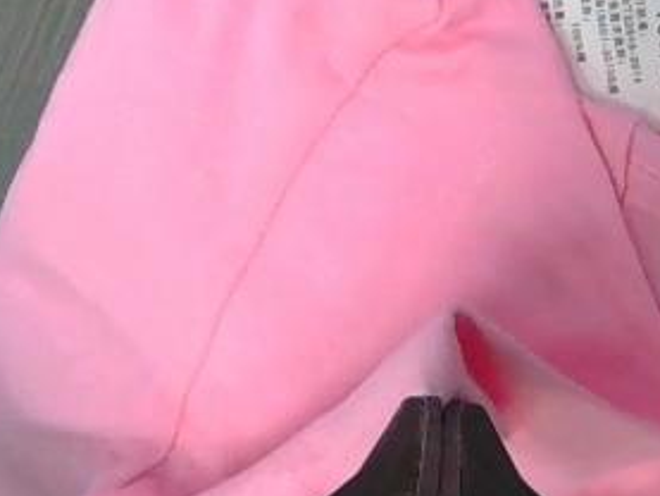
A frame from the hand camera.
**Question:** Find the distance between the spot at (x=456, y=194) and the camera.
**Answer:** Close to 0.199 m.

**Question:** Is it the spot at (x=225, y=72) or the spot at (x=222, y=439) that's farther from the camera?
**Answer:** Looks like the spot at (x=222, y=439).

**Question:** Checking: how far is the spot at (x=265, y=160) from my camera right now?
**Answer:** 0.235 m, roughly.

**Question:** The spot at (x=215, y=237) and the spot at (x=561, y=242): which one is nearer to the camera?
**Answer:** The spot at (x=561, y=242), I think.

**Question:** how far away is the spot at (x=108, y=101) from the camera in this shot
**Answer:** Maybe 0.261 m.

**Question:** Distance between the spot at (x=456, y=194) and the spot at (x=222, y=439) please
**Answer:** The distance is about 0.113 m.

